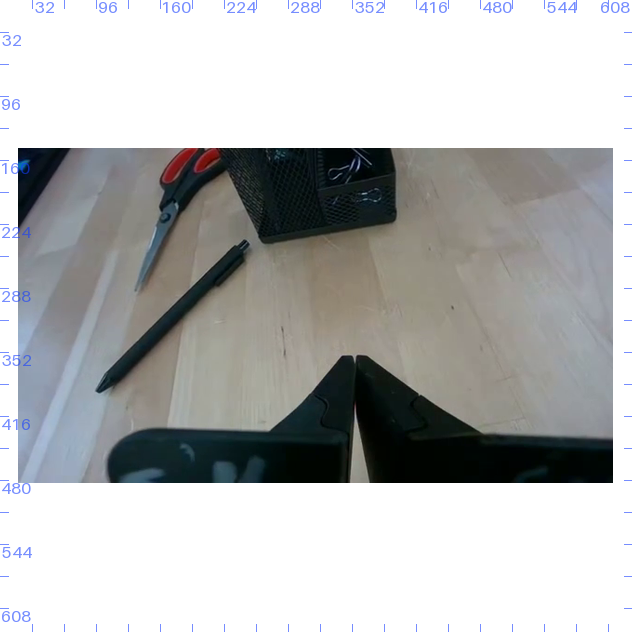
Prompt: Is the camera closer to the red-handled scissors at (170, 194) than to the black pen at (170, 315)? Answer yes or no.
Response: No.

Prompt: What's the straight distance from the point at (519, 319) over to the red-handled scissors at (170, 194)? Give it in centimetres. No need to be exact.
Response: Approx. 31cm.

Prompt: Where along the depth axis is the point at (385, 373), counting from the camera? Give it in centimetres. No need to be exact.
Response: Approx. 9cm.

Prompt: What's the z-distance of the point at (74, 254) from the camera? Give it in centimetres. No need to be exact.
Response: Approx. 29cm.

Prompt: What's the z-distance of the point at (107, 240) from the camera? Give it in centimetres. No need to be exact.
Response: Approx. 29cm.

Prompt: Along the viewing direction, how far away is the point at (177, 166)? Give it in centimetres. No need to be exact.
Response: Approx. 32cm.

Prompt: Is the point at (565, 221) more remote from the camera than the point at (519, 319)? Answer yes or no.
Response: Yes.

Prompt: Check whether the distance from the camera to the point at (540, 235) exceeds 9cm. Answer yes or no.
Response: Yes.

